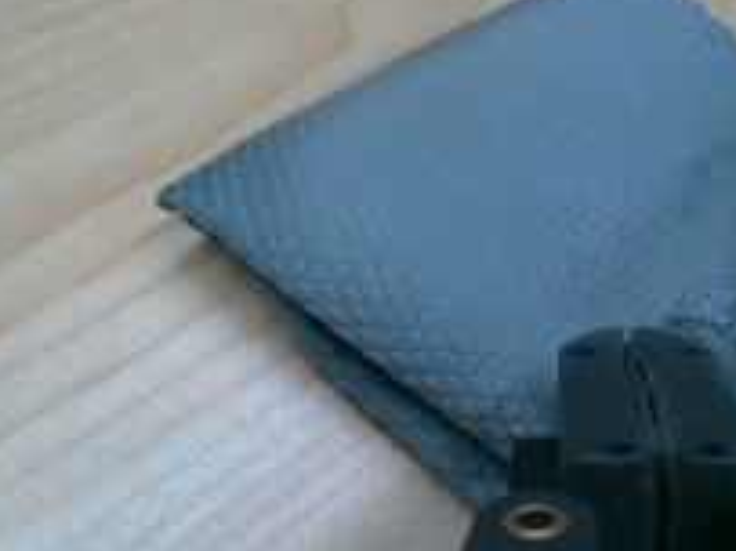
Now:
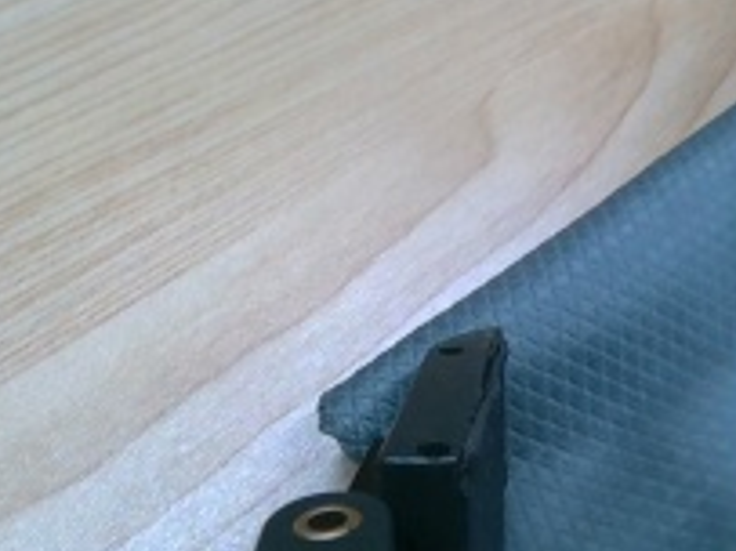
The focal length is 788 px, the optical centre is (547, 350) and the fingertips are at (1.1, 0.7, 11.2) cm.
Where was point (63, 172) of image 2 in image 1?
out of view
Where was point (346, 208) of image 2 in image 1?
[217, 80]
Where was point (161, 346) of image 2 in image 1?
[49, 180]
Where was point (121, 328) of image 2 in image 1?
[9, 168]
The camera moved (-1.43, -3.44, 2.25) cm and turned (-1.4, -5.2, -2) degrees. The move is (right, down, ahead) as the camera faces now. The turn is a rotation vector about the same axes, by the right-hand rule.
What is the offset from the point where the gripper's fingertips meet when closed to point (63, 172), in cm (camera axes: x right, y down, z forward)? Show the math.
In image 1: out of view, so can't triangulate
Depth ≈ 13.1 cm
Right of the camera = (x − centre x) × depth ÷ focal length = (63 − 547) × 13.1 ÷ 788 = -8.0 cm
Down from the camera = (y − centre y) × depth ÷ focal length = (172 − 350) × 13.1 ÷ 788 = -3.0 cm
From the fingertips = (right, down, depth) − fingertips = (-8.0, -3.0, 13.1) − (1.1, 0.7, 11.2) = (-9.1, -3.7, 1.9) cm
Between the fingers? no
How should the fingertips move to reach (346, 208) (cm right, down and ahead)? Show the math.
In image 1: (217, 80)
Lens distortion: small
Corrected for the turn = (217, 80) rotated by (1.4, 5.2, 2) degrees = (305, 58)
Disparity in y = 58 − 208 = -150 px
Pixels from centre = 58 − 350 = -292 px
Depth = (focal length × move down − pixels from centre × move ahead) ÷ disparity = (788 × (-3.44) − (-292) × 2.25) ÷ (-150) = (-2710.72 − (-657)) ÷ (-150) = -2053.72 ÷ (-150) = 13.7 cm
Right of the camera = (x − centre x) × depth ÷ focal length = (346 − 547) × 13.7 ÷ 788 = -3.5 cm
Down from the camera = (y − centre y) × depth ÷ focal length = (208 − 350) × 13.7 ÷ 788 = -2.5 cm
From the fingertips = (right, down, depth) − fingertips = (-3.5, -2.5, 13.7) − (1.1, 0.7, 11.2) = (-4.6, -3.2, 2.5) cm
Between the fingers? no
